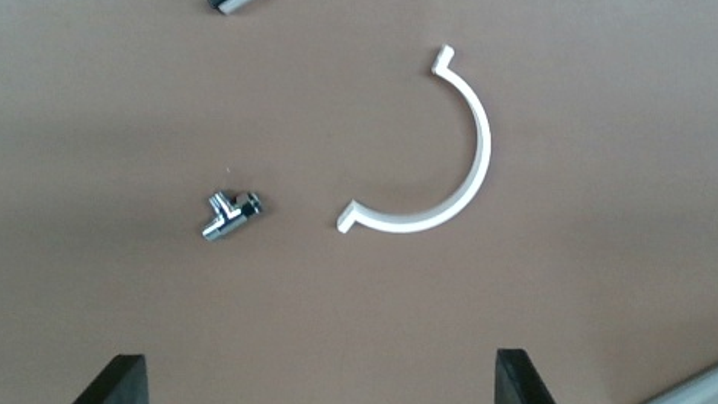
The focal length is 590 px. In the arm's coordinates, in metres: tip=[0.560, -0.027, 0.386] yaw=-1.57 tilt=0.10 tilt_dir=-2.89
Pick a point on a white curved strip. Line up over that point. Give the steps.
White curved strip: at (423, 220)
Spot straight below the gripper: (339, 132)
Offset right in the image ≈ 0.076 m
Offset up in the image ≈ -0.082 m
Image right, in the arm's axes = (cos(yaw), sin(yaw)) = (cos(-1.57), sin(-1.57)) = (0.001, -1.000)
Image up, in the arm's axes = (-sin(yaw), cos(yaw)) = (1.000, 0.001)
Move = offset right × image right + offset up × image up = 0.076 × (0.001, -1.000) + (-0.082) × (1.000, 0.001) = (-0.082, -0.076) m
New position = tip + move = (0.560, -0.027) + (-0.082, -0.076) = (0.478, -0.103) m
Distance to move = √((-0.082)² + (-0.076)²) = 0.112 m
Already lined up (within 0.02 m)? 0.112 ≥ 0.02, so no
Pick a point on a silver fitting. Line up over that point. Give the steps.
Silver fitting: at (232, 215)
Spot straight below the gripper: (339, 132)
Offset right in the image ≈ -0.098 m
Offset up in the image ≈ -0.070 m
Image right, in the arm's axes = (cos(yaw), sin(yaw)) = (cos(-1.57), sin(-1.57)) = (0.001, -1.000)
Image up, in the arm's axes = (-sin(yaw), cos(yaw)) = (1.000, 0.001)
Move = offset right × image right + offset up × image up = -0.098 × (0.001, -1.000) + (-0.070) × (1.000, 0.001) = (-0.070, 0.098) m
New position = tip + move = (0.560, -0.027) + (-0.070, 0.098) = (0.490, 0.071) m
Distance to move = √((-0.070)² + 0.098²) = 0.120 m
Already lined up (within 0.02 m)? 0.120 ≥ 0.02, so no
